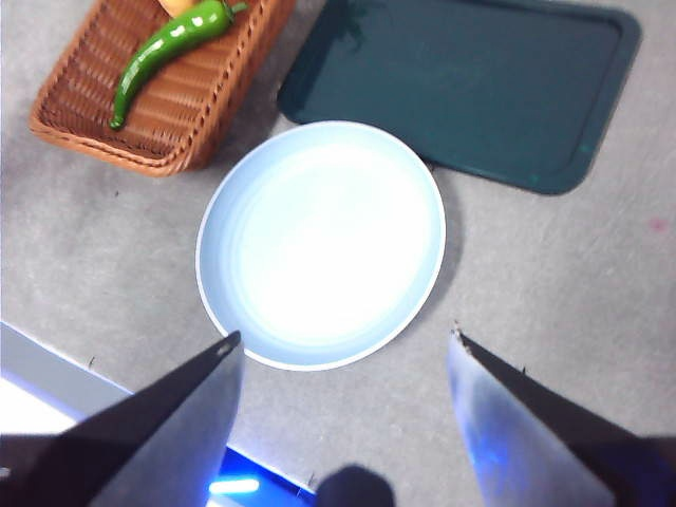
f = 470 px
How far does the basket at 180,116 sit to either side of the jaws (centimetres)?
15.9 cm to the left
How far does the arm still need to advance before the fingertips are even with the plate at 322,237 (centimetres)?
Around 26.0 cm
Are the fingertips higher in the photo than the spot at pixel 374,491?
Yes
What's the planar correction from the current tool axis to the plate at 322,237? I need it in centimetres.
2.0 cm to the left; 5.6 cm down
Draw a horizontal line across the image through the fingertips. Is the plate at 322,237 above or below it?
Above
